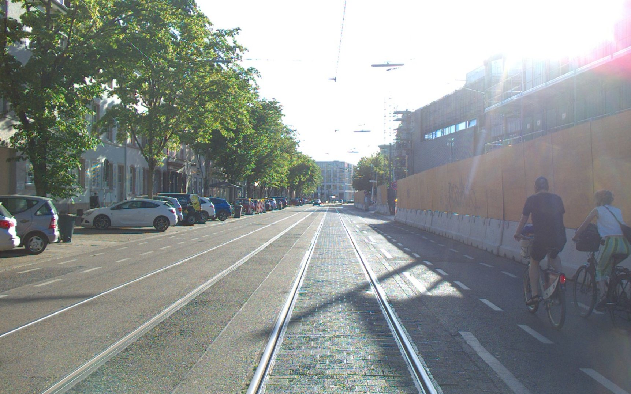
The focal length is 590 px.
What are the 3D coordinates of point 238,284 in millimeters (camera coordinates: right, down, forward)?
(-1385, 1491, 10627)

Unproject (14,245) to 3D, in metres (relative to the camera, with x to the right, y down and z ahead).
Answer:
(-7.42, 1.15, 14.73)

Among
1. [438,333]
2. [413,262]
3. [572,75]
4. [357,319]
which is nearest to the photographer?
[438,333]

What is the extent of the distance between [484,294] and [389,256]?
6.39 meters

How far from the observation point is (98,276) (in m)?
12.0

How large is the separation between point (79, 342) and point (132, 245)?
14.4m

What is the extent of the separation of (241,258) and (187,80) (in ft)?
59.9

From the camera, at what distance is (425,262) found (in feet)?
48.0

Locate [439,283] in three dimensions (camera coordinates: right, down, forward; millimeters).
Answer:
(2327, 1550, 11002)

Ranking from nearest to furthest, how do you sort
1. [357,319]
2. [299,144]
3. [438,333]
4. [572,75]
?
[438,333] < [357,319] < [572,75] < [299,144]

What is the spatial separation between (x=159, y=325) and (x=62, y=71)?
16.4 m

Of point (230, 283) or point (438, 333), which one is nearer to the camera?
point (438, 333)

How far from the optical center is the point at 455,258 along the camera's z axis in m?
15.8

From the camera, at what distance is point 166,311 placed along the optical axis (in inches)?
317

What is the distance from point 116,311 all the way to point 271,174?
71974mm

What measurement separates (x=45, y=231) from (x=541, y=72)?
22223 millimetres

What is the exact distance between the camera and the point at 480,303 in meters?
8.95

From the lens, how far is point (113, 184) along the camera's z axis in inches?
1513

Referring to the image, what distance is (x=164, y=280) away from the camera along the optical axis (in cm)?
1115

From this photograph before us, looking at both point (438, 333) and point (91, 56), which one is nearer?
point (438, 333)

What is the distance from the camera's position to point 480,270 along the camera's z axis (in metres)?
13.4

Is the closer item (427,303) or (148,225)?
(427,303)

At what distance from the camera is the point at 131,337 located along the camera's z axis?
6.68m
